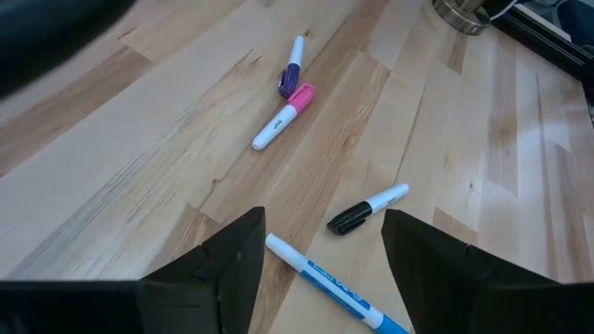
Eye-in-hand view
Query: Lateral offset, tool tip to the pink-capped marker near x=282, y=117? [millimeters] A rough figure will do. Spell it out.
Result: twenty-four millimetres to the left
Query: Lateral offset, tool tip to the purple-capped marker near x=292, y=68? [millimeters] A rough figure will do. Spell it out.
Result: seventeen millimetres to the left
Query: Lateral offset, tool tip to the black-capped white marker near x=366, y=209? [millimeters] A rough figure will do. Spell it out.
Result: forty millimetres to the right
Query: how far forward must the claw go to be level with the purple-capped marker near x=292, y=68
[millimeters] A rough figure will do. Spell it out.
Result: one hundred ninety-six millimetres
